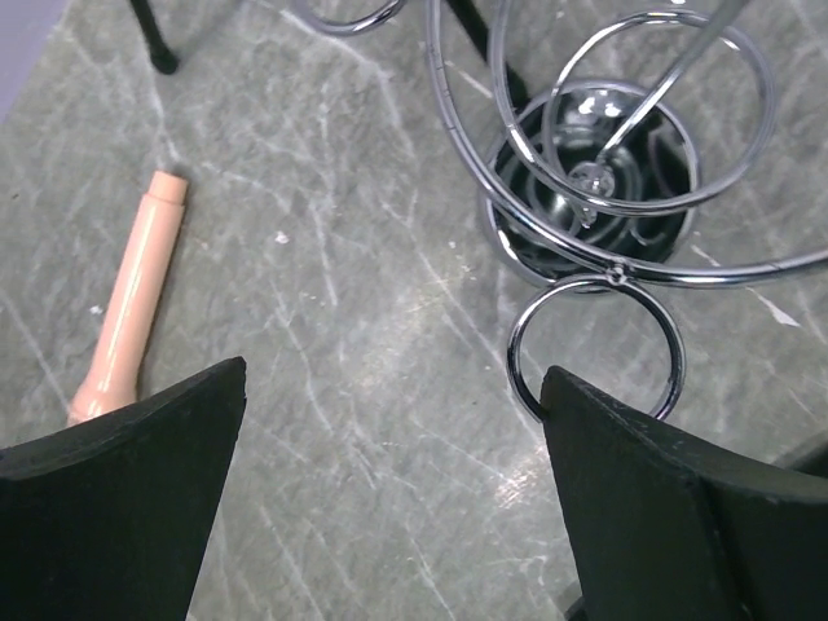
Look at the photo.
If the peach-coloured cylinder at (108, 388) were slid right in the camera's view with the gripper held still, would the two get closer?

yes

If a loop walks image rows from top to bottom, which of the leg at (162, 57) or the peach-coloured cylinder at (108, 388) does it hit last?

the peach-coloured cylinder

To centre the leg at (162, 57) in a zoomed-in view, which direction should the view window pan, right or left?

left

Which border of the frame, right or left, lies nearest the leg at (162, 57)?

left

